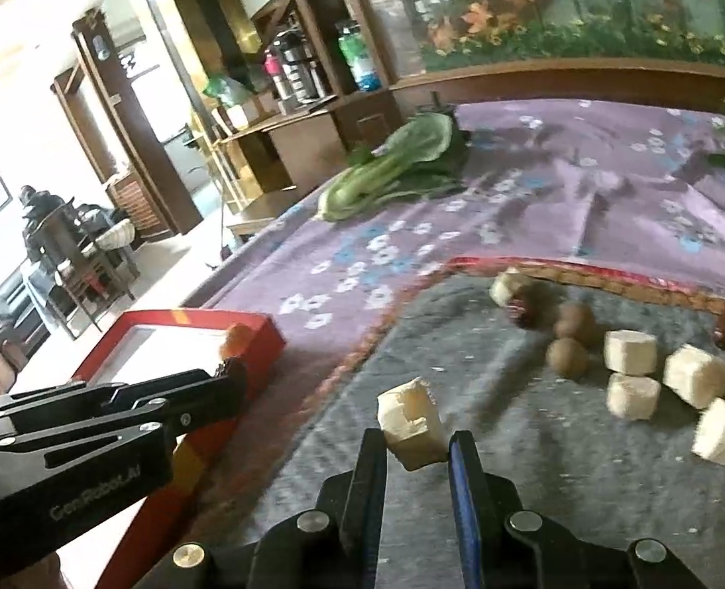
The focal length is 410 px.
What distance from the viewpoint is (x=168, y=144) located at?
4000mm

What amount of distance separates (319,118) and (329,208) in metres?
1.24

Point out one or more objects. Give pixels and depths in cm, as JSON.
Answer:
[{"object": "grey mat", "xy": [604, 490], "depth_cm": 14.2}, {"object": "pale banana chunk", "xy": [411, 423], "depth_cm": 11.3}]

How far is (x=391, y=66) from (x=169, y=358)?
144.8cm

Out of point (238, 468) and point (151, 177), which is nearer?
point (238, 468)

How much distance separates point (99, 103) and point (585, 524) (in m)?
4.28

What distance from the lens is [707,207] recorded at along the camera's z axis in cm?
25.4

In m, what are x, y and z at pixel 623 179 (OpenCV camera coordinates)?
(0.242, -0.117, 0.319)

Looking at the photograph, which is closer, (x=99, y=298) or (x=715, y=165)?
(x=715, y=165)

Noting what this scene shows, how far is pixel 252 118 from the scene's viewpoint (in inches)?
74.86

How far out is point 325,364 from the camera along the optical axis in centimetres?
28.3

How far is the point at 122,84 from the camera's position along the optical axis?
2.90 meters

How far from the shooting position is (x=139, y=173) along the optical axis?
339.7 centimetres

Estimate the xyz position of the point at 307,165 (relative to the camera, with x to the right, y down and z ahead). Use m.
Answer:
(-0.257, -0.580, 1.771)

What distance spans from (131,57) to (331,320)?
5.59 m

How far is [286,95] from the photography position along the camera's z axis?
173.1 centimetres

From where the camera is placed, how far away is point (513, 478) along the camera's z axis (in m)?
0.16
